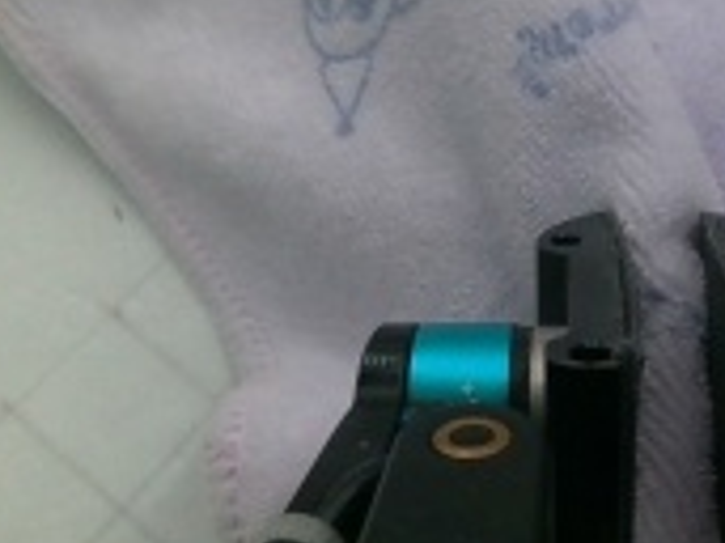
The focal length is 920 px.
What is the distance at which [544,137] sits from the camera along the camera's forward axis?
0.123 meters

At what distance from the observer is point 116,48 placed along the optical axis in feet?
0.492

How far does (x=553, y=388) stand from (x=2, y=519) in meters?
0.097

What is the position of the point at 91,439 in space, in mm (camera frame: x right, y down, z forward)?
(-38, 25, 148)

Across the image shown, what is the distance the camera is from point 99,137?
0.154 metres

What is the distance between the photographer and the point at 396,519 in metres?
0.064

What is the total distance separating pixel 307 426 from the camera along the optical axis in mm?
122

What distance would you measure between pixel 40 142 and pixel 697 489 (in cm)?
12.5

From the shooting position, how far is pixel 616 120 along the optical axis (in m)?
0.118

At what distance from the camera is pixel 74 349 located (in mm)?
155

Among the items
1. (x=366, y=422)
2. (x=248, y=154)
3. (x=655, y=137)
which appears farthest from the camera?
(x=248, y=154)

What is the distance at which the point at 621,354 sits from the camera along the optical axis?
7.8 centimetres

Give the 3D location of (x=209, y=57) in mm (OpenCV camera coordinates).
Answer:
(-22, -32, 146)

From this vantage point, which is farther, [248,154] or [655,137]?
[248,154]

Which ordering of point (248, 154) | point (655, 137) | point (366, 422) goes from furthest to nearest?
point (248, 154) > point (655, 137) > point (366, 422)

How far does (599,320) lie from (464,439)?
1.8cm

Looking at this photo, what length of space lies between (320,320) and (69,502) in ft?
0.145

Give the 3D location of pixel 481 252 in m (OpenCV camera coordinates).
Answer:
(0.017, -0.003, 0.132)

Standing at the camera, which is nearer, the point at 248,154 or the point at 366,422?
the point at 366,422

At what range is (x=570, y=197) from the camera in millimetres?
124

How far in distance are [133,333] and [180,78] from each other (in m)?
0.040

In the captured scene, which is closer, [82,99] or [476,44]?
[476,44]

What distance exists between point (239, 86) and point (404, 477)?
8.9 cm
